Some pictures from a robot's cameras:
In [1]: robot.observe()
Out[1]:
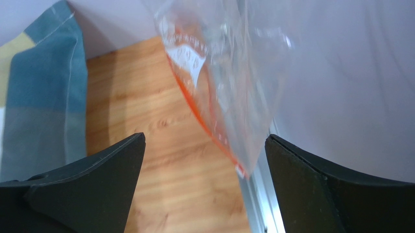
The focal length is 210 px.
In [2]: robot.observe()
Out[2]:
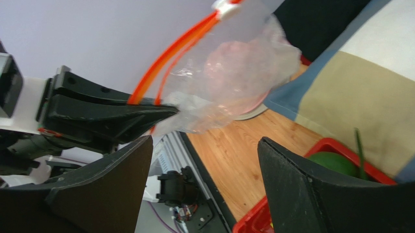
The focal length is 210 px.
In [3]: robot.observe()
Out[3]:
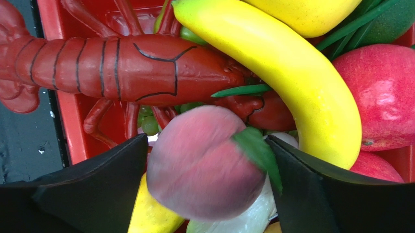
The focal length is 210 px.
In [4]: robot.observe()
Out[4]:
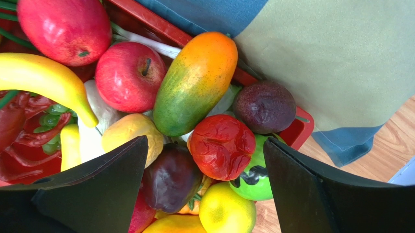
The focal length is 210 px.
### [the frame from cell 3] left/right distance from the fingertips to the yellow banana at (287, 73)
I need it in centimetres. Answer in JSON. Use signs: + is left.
{"left_cm": -4.9}

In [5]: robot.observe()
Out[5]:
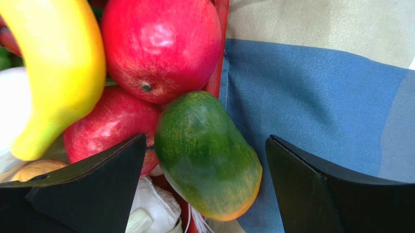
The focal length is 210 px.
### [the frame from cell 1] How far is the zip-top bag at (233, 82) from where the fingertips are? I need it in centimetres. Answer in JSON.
{"value_cm": 17.1}

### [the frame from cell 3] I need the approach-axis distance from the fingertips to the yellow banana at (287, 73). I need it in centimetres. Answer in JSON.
{"value_cm": 1.6}

